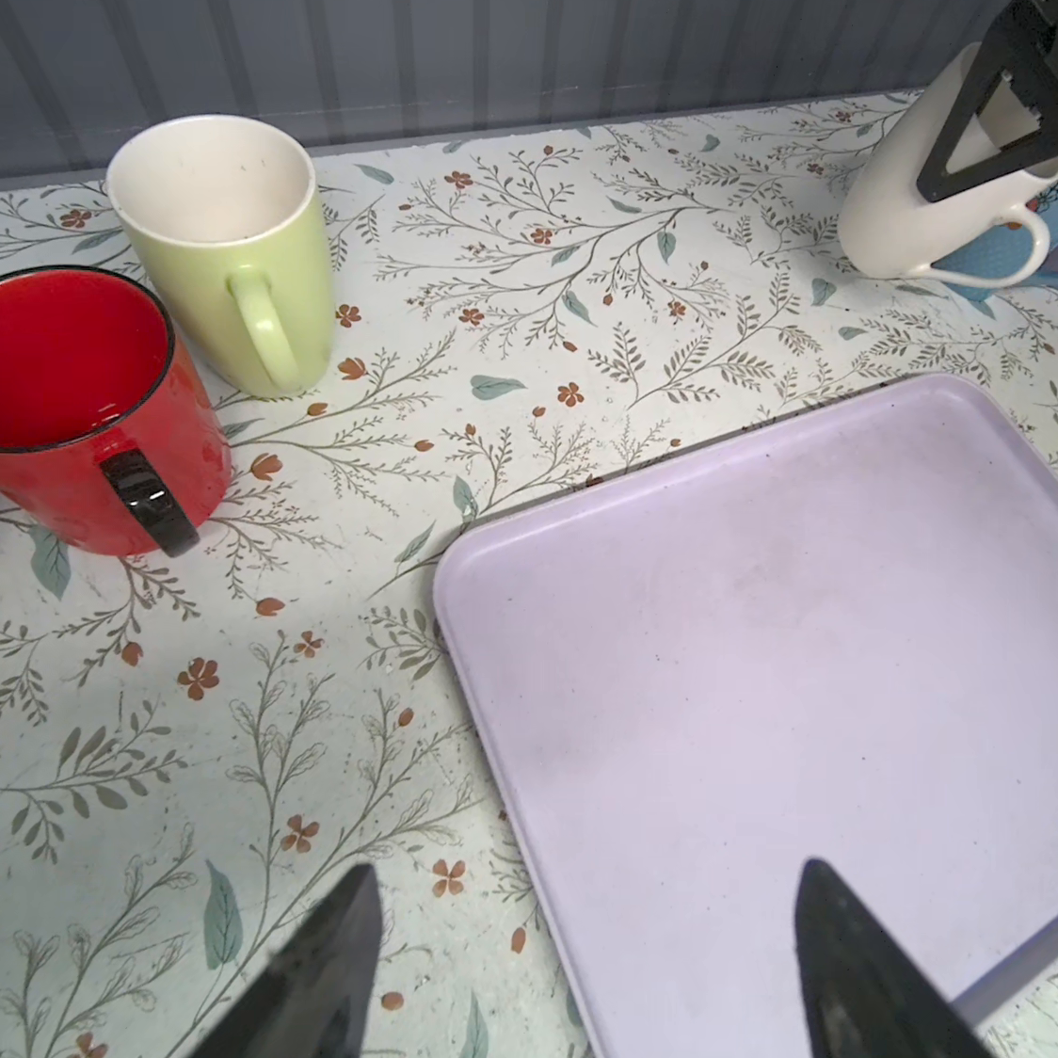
Q1. If the arm carries something sideways from the red mug at (49,373) to the white mug at (896,232), which direction does it move across the picture, left or right?
A1. right

Q2. From the camera's view, is the claim 'the red mug at (49,373) is not left of the white mug at (896,232)' mistaken?
A2. yes

